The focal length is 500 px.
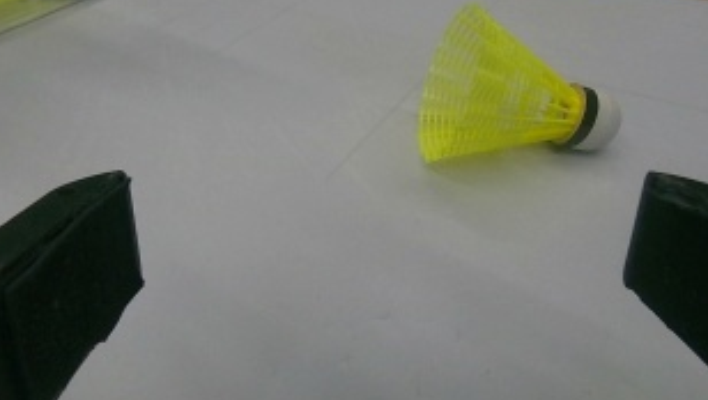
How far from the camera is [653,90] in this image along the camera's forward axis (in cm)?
25.7

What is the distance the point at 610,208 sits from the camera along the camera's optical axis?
0.645 ft

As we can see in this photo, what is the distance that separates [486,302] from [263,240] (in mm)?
81

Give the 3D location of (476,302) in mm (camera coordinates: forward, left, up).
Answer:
(166, -40, -33)

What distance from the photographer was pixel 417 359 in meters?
0.15

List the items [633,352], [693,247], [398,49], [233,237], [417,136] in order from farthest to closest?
[398,49] > [417,136] > [233,237] > [633,352] > [693,247]

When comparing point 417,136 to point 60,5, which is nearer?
point 417,136

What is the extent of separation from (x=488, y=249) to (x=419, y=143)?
0.207 ft

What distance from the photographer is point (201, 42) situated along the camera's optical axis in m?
0.30

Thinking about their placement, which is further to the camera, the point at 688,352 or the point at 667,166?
the point at 667,166

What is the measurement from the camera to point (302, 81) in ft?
0.87

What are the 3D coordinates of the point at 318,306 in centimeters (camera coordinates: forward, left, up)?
(16.4, 1.2, -3.5)

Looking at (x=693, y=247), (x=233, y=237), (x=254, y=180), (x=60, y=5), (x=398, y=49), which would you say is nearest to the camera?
(x=693, y=247)

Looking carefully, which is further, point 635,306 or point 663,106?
point 663,106

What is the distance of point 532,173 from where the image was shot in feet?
0.69

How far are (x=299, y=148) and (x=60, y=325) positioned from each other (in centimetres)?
16.2

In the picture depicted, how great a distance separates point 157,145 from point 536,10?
25.6 cm

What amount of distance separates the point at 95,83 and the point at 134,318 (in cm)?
16.1

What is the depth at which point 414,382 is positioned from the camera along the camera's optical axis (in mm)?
146

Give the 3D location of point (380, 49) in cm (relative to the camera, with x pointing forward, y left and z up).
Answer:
(29.0, -1.5, 8.9)

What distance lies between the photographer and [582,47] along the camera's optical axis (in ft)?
0.95

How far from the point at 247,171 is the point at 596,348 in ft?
0.47

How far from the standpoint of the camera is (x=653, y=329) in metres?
0.16
